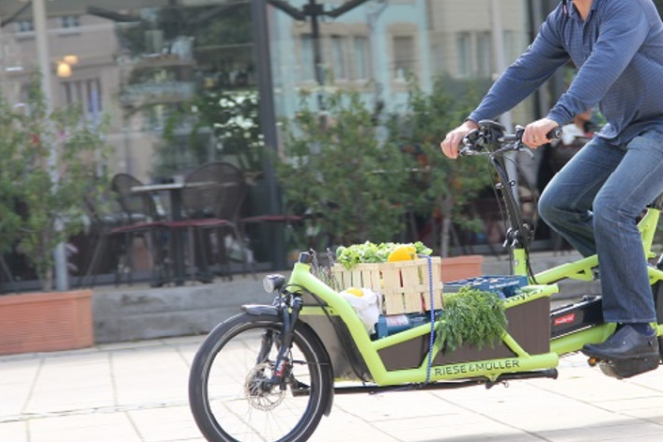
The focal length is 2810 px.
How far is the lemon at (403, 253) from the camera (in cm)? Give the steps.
Endpoints: (387, 257), (416, 254)
Actual span ≈ 10.1 cm
Span in the image = √((416 - 387)² + (257 - 254)²) = 29 px
Distance from the camera = focal length · actual span / span in the image = 2810 · 10.1 / 29 = 978.7 cm
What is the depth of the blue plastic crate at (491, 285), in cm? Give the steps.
Endpoints: (443, 285), (528, 285)
Actual span ≈ 30.6 cm
Span in the image = 528 - 443 = 85 px
Distance from the camera = focal length · actual span / span in the image = 2810 · 30.6 / 85 = 1011.6 cm
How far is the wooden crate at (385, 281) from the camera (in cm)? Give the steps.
Endpoints: (337, 289), (442, 282)
Actual span ≈ 36.4 cm
Span in the image = √((442 - 337)² + (289 - 282)²) = 105 px
Distance from the camera = focal length · actual span / span in the image = 2810 · 36.4 / 105 = 974.1 cm
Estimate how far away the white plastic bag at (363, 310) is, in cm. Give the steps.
Endpoints: (343, 290), (374, 333)
Actual span ≈ 17.9 cm
Span in the image = √((374 - 343)² + (333 - 290)²) = 53 px
Distance from the camera = focal length · actual span / span in the image = 2810 · 17.9 / 53 = 949.0 cm
